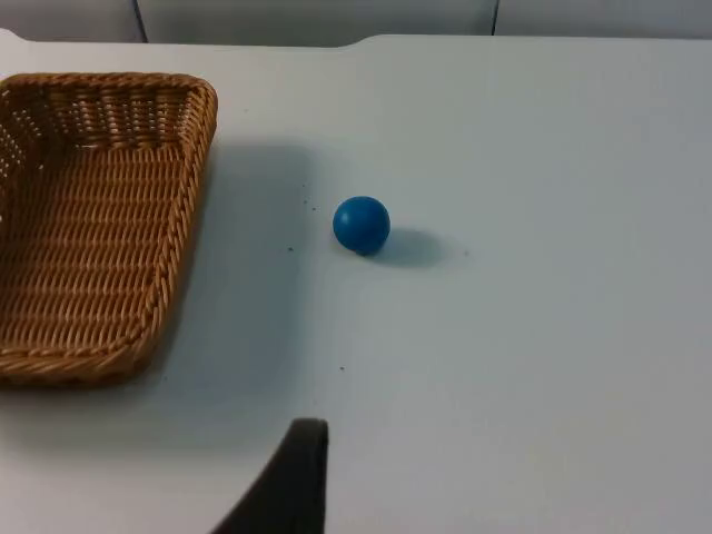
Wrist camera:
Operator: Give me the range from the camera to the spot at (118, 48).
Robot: Its depth is about 709 mm.
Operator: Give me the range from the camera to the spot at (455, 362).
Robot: Its depth is about 452 mm.
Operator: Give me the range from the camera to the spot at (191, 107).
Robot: Its depth is about 562 mm.
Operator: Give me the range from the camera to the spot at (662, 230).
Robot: Its depth is about 525 mm.
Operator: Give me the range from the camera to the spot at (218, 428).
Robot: Its depth is about 424 mm.
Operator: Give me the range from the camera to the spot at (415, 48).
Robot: Its depth is about 702 mm.
